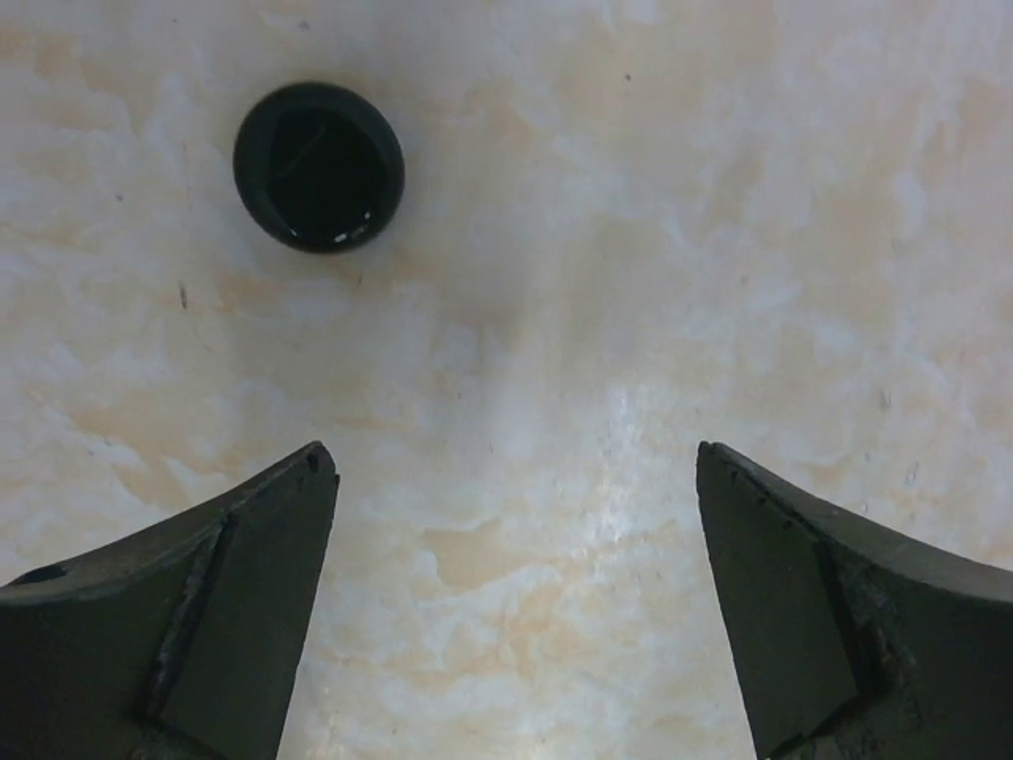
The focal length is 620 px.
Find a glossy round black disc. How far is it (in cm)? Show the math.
Position in the image: (318, 162)
Endpoints: (319, 84), (319, 252)
Apparent size = 252 - 84 = 168 px
Physical size ≈ 4.7 cm
Distance = focal length · physical size / apparent size = 620 · 4.7 / 168 = 17.3 cm
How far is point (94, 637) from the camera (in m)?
0.064
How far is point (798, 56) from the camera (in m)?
0.212
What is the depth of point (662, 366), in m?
0.230
